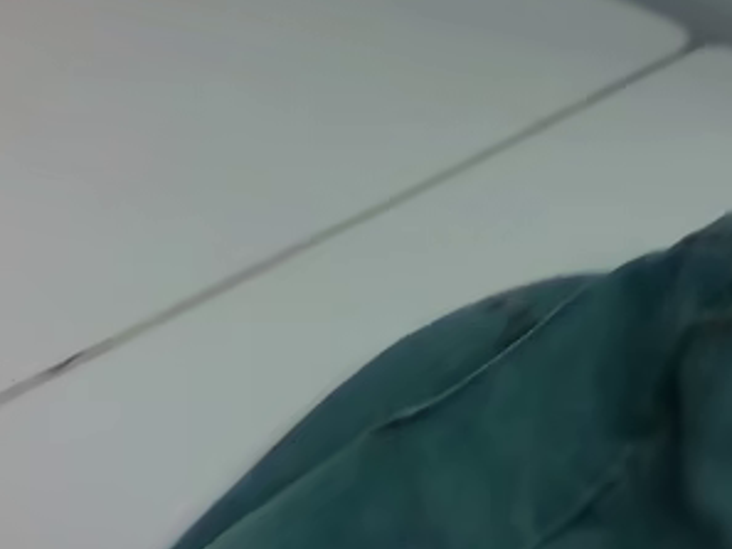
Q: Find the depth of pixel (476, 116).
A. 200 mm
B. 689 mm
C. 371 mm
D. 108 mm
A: B
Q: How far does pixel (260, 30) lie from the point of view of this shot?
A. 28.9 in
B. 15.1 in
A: A
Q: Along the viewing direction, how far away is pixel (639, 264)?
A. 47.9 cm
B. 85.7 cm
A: A
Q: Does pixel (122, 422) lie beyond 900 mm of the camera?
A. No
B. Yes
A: A
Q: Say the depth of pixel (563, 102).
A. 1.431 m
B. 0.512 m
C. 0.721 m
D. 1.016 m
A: C
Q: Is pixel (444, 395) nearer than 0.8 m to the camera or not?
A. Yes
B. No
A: A
